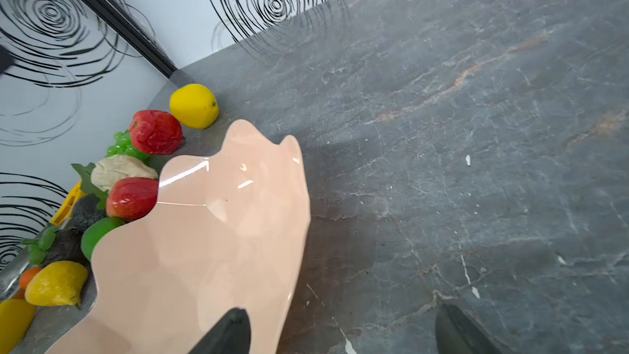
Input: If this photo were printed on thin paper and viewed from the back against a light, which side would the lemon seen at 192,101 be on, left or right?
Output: right
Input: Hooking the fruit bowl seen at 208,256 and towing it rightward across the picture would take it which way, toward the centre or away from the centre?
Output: toward the centre
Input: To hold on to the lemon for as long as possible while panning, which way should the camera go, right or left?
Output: left
